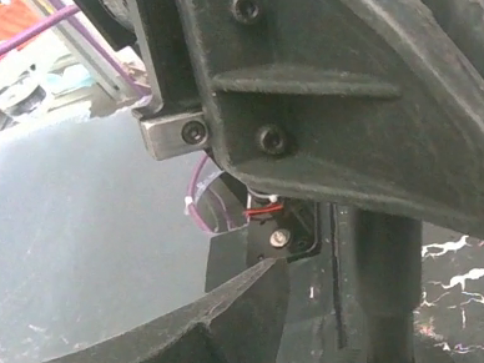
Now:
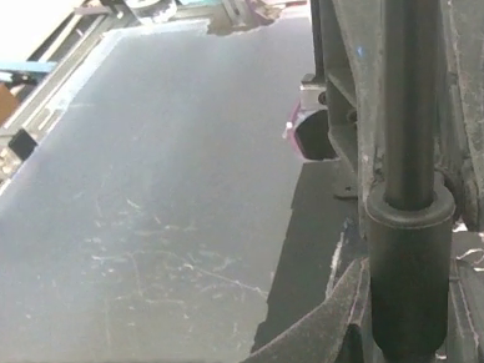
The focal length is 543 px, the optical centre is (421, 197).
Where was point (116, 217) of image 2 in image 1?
[20, 348]
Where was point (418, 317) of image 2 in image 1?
moved
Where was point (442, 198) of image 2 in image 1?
moved
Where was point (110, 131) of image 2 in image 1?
[0, 250]
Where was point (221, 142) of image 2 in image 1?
[121, 235]
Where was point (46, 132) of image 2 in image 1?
out of view
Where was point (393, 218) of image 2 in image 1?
moved
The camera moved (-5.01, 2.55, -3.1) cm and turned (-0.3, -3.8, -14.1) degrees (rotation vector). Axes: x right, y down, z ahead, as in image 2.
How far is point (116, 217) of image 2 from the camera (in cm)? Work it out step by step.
Same point in image 1: (20, 348)
Lens distortion: too large to triangulate
Estimated depth ≈ 56.6 cm
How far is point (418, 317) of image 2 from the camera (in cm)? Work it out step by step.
Same point in image 1: it moved, so can't triangulate
Estimated depth ≈ 12.3 cm
